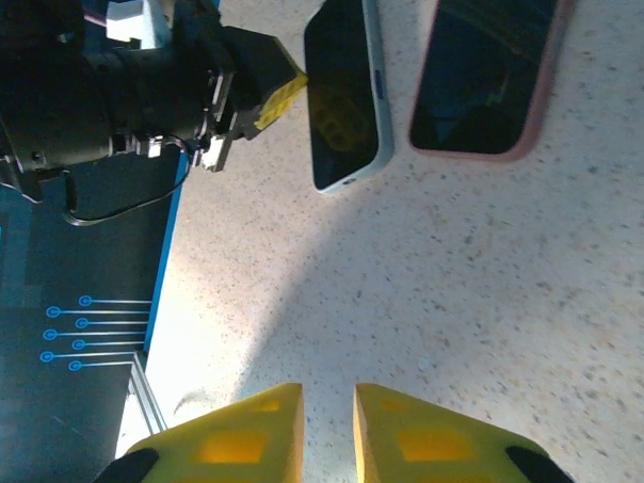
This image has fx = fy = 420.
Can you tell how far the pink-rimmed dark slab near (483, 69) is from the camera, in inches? roughly 8.1 inches
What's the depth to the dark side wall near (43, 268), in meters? roughly 0.576 meters
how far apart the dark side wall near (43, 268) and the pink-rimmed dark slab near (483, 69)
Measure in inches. roughly 24.0 inches
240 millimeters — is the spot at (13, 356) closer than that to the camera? no
